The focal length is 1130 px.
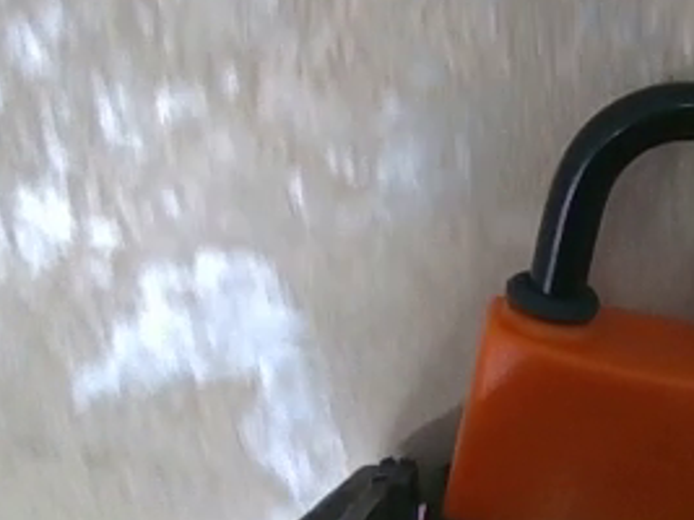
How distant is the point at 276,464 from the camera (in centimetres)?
16.0

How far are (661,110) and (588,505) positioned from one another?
4.6cm

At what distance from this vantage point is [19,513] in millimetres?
171

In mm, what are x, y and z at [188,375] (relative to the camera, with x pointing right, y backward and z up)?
(-20, -157, -15)

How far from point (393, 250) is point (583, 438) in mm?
36

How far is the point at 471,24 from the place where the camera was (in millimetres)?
133

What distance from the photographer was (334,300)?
0.150 meters

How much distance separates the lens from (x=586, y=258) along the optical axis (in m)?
0.131

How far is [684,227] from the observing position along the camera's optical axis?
13.6 centimetres

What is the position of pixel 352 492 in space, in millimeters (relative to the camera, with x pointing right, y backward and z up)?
(1, -127, -26)

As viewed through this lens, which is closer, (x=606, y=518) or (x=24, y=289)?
(x=606, y=518)

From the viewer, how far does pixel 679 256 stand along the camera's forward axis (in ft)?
0.452

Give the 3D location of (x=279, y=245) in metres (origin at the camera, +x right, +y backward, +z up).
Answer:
(-0.008, -0.148, 0.002)

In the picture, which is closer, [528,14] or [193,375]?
[528,14]

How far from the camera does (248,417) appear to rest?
0.158 meters

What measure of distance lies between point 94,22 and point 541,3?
5.2cm

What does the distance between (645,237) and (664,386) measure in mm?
24

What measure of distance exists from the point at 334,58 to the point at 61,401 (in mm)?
61

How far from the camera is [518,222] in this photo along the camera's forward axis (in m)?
0.141

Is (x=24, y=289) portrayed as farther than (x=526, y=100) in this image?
Yes
